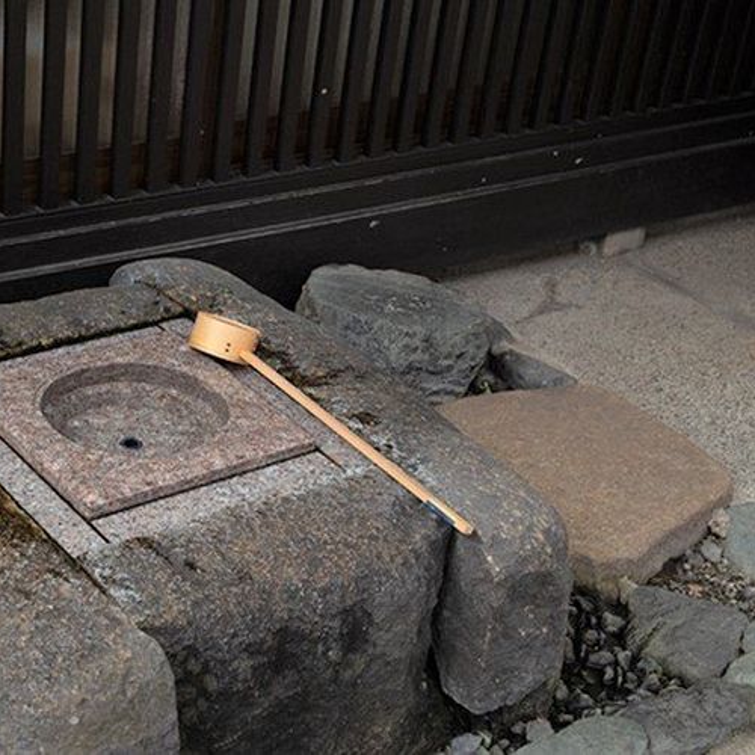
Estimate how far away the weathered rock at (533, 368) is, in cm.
565.2
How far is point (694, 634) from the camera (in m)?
4.48
